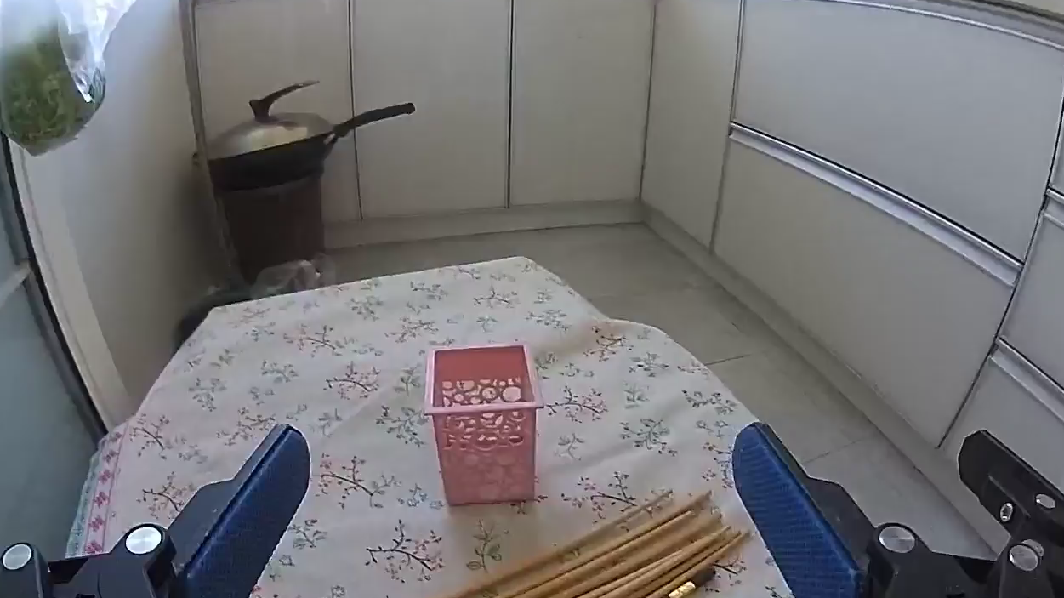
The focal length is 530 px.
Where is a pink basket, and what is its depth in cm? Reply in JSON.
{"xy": [488, 452], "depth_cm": 35.5}
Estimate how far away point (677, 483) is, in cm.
40.0
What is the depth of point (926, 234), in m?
0.627
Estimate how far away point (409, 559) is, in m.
0.333
